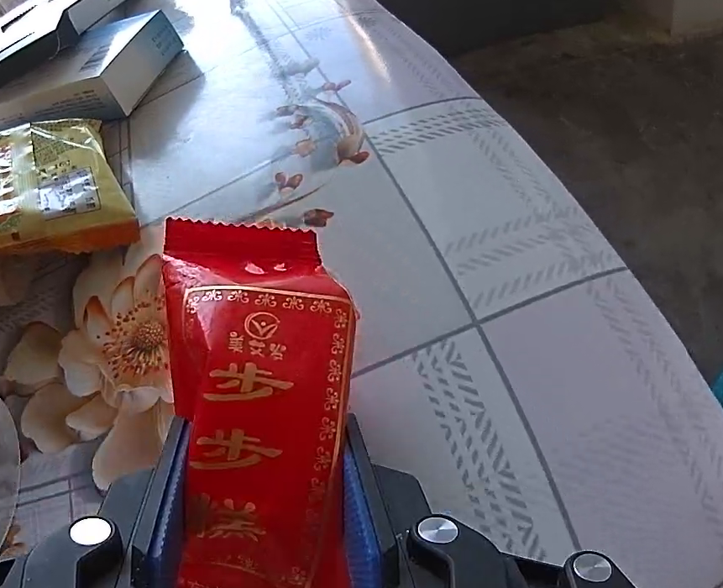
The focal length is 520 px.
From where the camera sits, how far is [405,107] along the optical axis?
0.200 meters

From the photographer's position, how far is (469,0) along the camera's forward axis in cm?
88.3

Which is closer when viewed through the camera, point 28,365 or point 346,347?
point 346,347

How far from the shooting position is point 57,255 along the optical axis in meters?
0.200

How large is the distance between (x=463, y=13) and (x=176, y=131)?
88.1 cm

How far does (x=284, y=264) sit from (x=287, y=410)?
0.041 metres

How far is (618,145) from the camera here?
2.573 feet

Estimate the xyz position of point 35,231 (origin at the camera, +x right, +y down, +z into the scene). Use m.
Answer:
(-0.125, -0.026, 0.169)

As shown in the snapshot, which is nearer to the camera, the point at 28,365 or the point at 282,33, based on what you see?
the point at 28,365

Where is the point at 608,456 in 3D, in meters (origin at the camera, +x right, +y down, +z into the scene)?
(0.065, 0.040, 0.117)

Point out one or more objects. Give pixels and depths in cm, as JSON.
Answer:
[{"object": "red wrapper", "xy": [265, 412], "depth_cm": 10.8}, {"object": "grey concrete floor", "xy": [677, 110], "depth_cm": 80.9}]

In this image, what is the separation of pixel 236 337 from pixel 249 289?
0.013 m

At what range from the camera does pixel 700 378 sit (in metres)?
0.124

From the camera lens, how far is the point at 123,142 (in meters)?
0.236

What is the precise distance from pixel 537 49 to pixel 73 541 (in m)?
1.127

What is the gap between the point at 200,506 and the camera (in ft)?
0.328

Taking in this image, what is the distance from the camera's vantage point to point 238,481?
0.102 meters

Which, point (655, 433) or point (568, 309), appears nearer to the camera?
point (655, 433)
